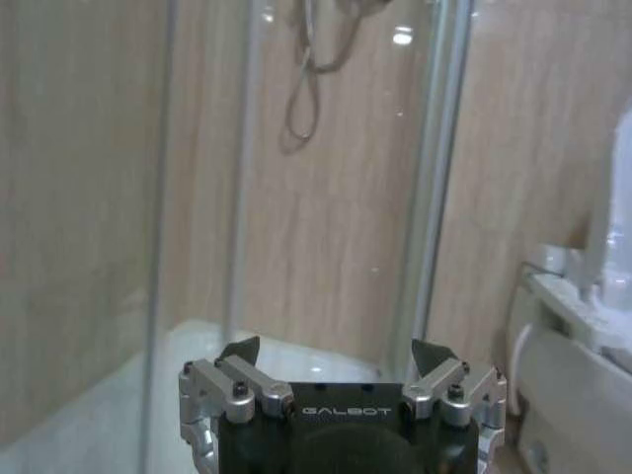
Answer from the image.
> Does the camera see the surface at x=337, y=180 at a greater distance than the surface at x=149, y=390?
yes
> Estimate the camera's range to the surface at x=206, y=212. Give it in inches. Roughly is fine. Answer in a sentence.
The camera is 49 in from the surface at x=206, y=212.
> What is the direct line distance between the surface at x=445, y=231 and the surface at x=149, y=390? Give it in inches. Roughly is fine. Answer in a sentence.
My estimate is 40 in.
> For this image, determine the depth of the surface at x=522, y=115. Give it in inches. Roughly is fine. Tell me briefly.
About 45 in.
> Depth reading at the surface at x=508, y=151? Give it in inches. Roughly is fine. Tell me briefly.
Maybe 45 in.
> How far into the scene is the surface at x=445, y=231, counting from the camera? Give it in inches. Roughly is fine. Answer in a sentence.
It's about 46 in away.
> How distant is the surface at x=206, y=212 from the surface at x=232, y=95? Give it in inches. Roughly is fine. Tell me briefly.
~14 in
